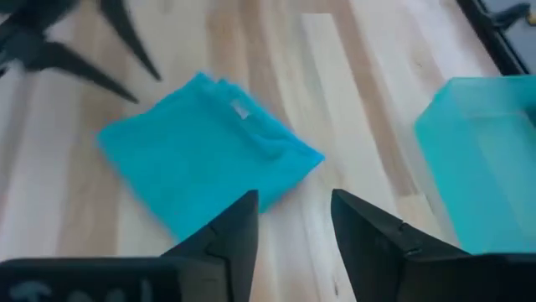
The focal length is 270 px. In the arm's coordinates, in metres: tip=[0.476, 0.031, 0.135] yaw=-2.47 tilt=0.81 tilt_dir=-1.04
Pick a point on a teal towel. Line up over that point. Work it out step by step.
Teal towel: pixel (205, 149)
Where the gripper would land: (258, 242)
Offset right in the picture ~ -0.054 m
Offset up in the picture ~ 0.086 m
Picture right, in the arm's axes = (cos(yaw), sin(yaw)) = (cos(-2.47), sin(-2.47)) = (-0.783, -0.622)
Picture up, in the arm's axes = (-sin(yaw), cos(yaw)) = (0.622, -0.783)
Move = offset right * picture right + offset up * picture up = -0.054 * (-0.783, -0.622) + 0.086 * (0.622, -0.783) = (0.096, -0.034) m
Target = tip + move = (0.476, 0.031) + (0.096, -0.034) = (0.572, -0.003) m
Length of the move = sqrt(0.096**2 + (-0.034)**2) = 0.102 m
Lined up to begin with (within 0.02 m)? 0.102 >= 0.02, so no
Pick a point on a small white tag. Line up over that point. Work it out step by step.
Small white tag: pixel (240, 110)
Where the gripper would land: (258, 242)
Offset right in the picture ~ -0.021 m
Offset up in the picture ~ 0.134 m
Picture right, in the arm's axes = (cos(yaw), sin(yaw)) = (cos(-2.47), sin(-2.47)) = (-0.783, -0.622)
Picture up, in the arm's axes = (-sin(yaw), cos(yaw)) = (0.622, -0.783)
Move = offset right * picture right + offset up * picture up = -0.021 * (-0.783, -0.622) + 0.134 * (0.622, -0.783) = (0.100, -0.092) m
Target = tip + move = (0.476, 0.031) + (0.100, -0.092) = (0.576, -0.061) m
Length of the move = sqrt(0.100**2 + (-0.092)**2) = 0.136 m
Lined up to begin with (within 0.02 m)? 0.136 >= 0.02, so no
